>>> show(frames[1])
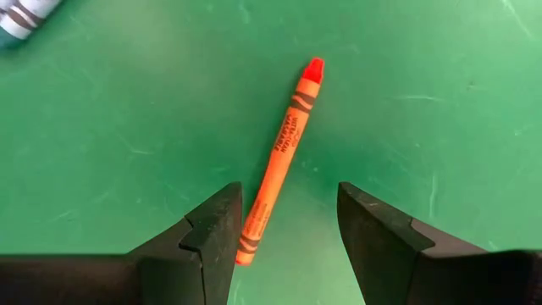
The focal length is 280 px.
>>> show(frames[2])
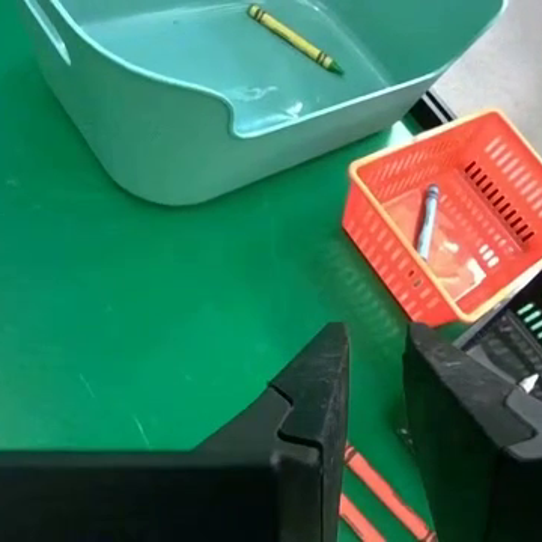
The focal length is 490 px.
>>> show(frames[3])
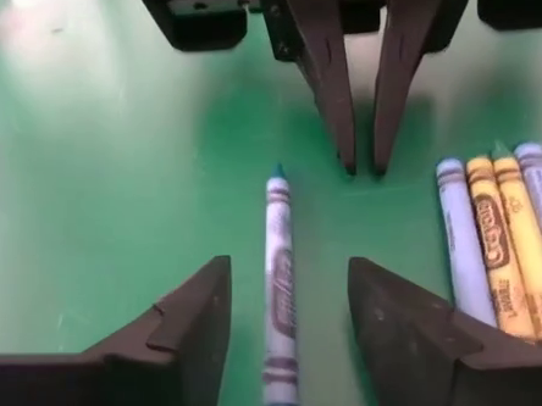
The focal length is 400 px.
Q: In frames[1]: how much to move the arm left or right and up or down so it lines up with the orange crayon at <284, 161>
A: Left by 0.005 meters and up by 0.014 meters
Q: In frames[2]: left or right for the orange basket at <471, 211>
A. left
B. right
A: B
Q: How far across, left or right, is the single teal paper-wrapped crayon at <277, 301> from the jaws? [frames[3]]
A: Left by 0.004 meters
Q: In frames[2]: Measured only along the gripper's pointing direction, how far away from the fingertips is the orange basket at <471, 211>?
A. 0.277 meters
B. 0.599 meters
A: A
